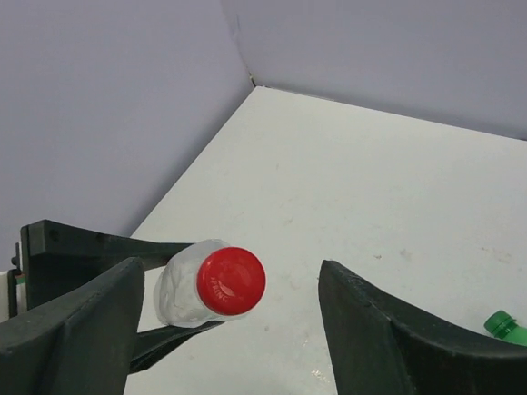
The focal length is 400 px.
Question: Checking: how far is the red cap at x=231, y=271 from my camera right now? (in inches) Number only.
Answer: 7

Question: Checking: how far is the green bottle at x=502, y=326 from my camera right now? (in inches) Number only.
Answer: 18

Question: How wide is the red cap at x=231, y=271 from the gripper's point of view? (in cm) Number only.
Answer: 3

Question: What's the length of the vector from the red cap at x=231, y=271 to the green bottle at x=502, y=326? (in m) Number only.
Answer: 0.42

